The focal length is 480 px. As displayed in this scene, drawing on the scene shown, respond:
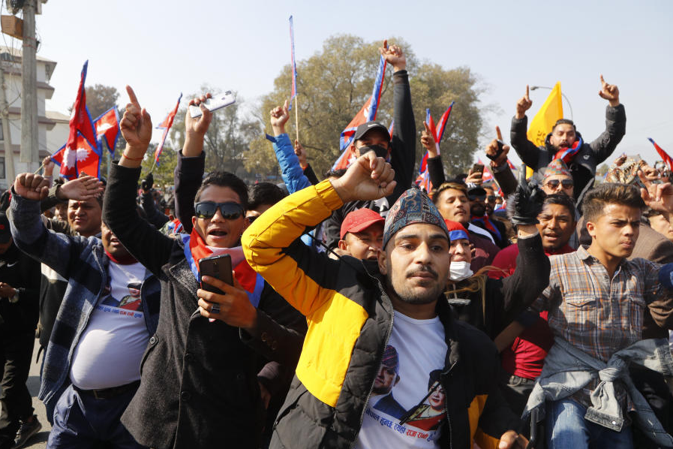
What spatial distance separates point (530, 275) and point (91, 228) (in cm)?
323

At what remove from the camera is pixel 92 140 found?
260 inches

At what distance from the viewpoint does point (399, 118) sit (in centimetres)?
413

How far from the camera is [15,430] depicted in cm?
407

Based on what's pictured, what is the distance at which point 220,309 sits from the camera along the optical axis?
2134 millimetres

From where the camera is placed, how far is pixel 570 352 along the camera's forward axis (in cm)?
285

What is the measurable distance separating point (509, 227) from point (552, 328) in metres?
3.06

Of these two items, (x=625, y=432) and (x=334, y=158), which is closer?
(x=625, y=432)

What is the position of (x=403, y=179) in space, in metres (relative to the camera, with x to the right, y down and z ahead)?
(0.57, -0.38, 4.07)

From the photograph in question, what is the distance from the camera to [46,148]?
46.2 metres

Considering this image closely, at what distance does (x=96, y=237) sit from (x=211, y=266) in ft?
5.43

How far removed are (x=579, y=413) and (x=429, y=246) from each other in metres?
1.54

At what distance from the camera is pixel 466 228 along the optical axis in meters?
4.17

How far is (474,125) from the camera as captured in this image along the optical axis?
38740 millimetres

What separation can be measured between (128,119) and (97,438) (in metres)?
1.91

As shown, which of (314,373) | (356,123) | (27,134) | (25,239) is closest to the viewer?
(314,373)

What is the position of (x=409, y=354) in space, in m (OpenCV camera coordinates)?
(0.31, 0.56, 2.04)

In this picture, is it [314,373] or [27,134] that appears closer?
[314,373]

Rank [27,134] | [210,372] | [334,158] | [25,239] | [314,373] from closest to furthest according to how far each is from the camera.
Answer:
[314,373] < [210,372] < [25,239] < [27,134] < [334,158]

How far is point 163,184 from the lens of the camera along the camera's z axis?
32.8 meters

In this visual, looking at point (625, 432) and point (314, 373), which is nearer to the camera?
point (314, 373)

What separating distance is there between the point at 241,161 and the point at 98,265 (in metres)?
58.5

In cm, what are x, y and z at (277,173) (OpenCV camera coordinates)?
(-608, -520, 4935)
